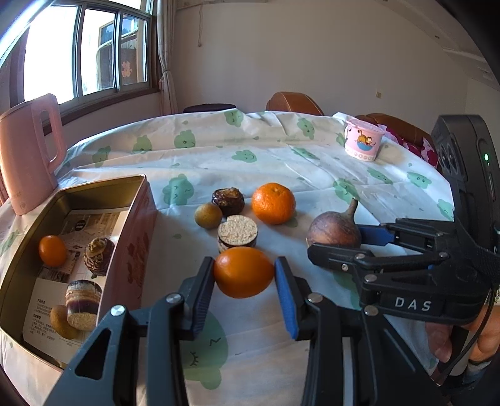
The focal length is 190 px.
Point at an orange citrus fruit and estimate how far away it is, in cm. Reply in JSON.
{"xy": [243, 271], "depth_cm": 10.4}
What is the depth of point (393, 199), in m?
0.25
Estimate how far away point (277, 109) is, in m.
1.45
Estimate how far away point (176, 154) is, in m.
0.33
